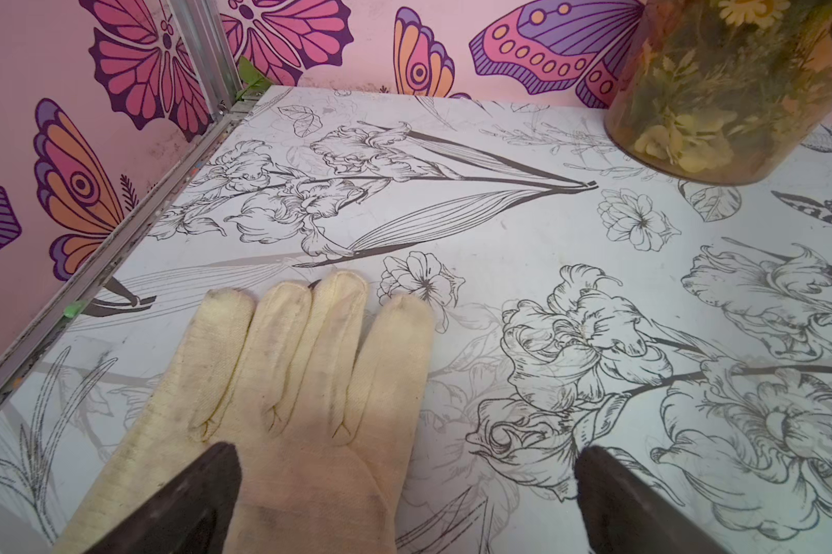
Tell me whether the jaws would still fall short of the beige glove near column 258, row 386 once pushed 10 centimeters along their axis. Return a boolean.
false
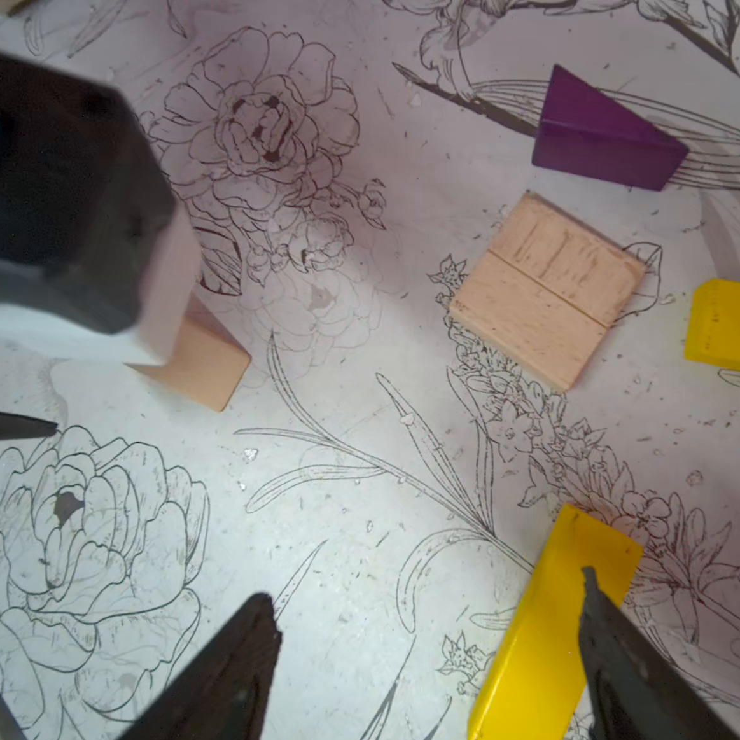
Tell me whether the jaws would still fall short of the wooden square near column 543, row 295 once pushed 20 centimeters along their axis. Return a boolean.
false
